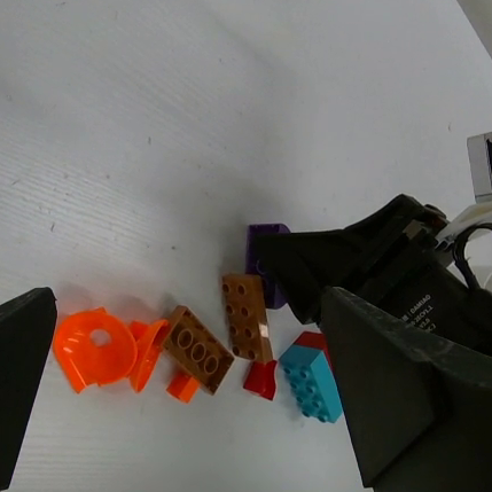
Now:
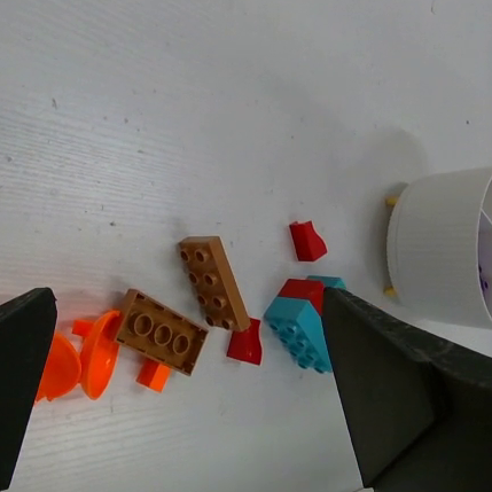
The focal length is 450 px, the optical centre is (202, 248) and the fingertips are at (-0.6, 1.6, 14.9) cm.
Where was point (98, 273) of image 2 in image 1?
[154, 287]
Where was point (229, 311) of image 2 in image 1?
[257, 343]
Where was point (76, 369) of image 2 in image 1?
[130, 362]
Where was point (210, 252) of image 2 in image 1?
[250, 288]
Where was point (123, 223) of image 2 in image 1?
[182, 248]
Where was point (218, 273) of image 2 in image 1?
[254, 307]
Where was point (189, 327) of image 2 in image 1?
[219, 351]
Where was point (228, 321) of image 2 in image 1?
[255, 352]
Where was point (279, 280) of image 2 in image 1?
[296, 331]
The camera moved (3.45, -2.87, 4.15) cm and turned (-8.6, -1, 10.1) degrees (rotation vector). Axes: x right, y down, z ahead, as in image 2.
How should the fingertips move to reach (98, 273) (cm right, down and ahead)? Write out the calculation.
In image 1: (154, 287)
Lens distortion: small
Corrected for the turn = (154, 287) rotated by (8.6, 1, -10.1) degrees = (164, 227)
Parallax in x = 164 − 98 = 66 px
Pixels from centre = 164 − 202 = -38 px
Depth = (focal length × move right − pixels from centre × move ahead) ÷ parallax = (450 × 3.45 − (-38) × 4.15) ÷ 66 = (1552.5 − (-157.7)) ÷ 66 = 1710.2 ÷ 66 = 25.9 cm
Right of the camera = (x − centre x) × depth ÷ focal length = (98 − 202) × 25.9 ÷ 450 = -6.0 cm
Down from the camera = (y − centre y) × depth ÷ focal length = (273 − 248) × 25.9 ÷ 450 = 1.4 cm
Offset = (right, down, depth) − fingertips = (-6.0, 1.4, 25.9) − (-0.6, 1.6, 14.9) = (-5.4, -0.2, 11.0) cm
If I closed now, would that point be between the fingertips? no
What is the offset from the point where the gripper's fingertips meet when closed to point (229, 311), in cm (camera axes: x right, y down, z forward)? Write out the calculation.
In image 1: (257, 343)
Lens distortion: small
Corrected for the turn = (257, 343) rotated by (8.6, 1, -10.1) degrees = (274, 263)
Parallax in y = 263 − 311 = -48 px
Pixels from centre = 263 − 248 = 15 px
Depth = (focal length × move down − pixels from centre × move ahead) ÷ parallax = (450 × (-2.87) − 15 × 4.15) ÷ (-48) = (-1291.5 − 62.25) ÷ (-48) = -1353.75 ÷ (-48) = 28.2 cm
Right of the camera = (x − centre x) × depth ÷ focal length = (229 − 202) × 28.2 ÷ 450 = 1.7 cm
Down from the camera = (y − centre y) × depth ÷ focal length = (311 − 248) × 28.2 ÷ 450 = 3.9 cm
Offset = (right, down, depth) − fingertips = (1.7, 3.9, 28.2) − (-0.6, 1.6, 14.9) = (2.3, 2.3, 13.3) cm
If I closed now, would that point be between the fingertips? no
